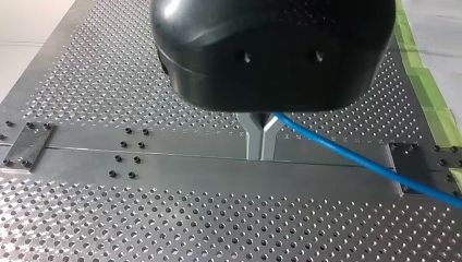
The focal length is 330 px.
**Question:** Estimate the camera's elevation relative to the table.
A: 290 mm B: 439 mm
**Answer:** B

